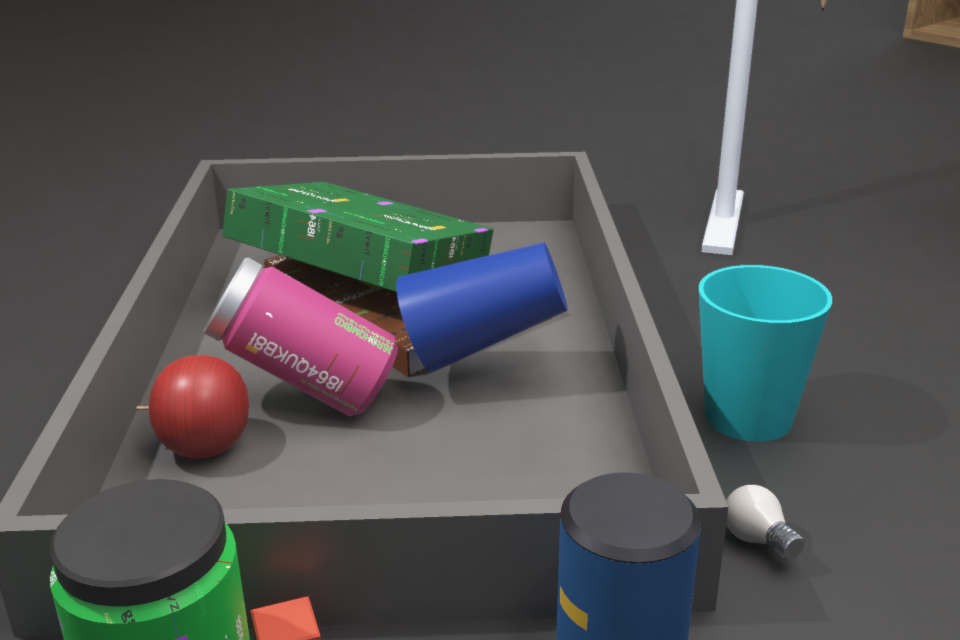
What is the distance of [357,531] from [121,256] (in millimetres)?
599

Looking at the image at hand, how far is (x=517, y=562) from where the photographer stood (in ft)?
1.921

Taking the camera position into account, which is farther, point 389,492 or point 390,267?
point 390,267

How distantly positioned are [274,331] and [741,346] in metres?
0.323

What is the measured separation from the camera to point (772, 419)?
74.9cm

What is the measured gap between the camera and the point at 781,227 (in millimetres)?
1111

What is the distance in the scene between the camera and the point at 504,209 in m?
1.117

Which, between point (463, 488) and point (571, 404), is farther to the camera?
point (571, 404)

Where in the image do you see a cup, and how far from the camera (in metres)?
[478,303], 0.765 metres

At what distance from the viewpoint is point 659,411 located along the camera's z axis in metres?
0.691

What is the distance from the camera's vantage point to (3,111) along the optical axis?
151.8cm

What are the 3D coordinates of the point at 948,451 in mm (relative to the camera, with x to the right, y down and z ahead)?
(333, 93, 747)

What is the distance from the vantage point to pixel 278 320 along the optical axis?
0.735m

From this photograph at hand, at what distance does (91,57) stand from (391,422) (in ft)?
4.239

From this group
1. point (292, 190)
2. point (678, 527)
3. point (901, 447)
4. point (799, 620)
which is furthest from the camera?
point (292, 190)

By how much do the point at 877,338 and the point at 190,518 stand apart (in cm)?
62.2

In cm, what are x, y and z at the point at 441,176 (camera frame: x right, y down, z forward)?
(-4.0, -15.0, 109.7)

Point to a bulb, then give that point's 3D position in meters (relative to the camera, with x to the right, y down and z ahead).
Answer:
[761, 521], at (0.171, 0.122, 0.640)

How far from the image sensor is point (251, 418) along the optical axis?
0.788 metres
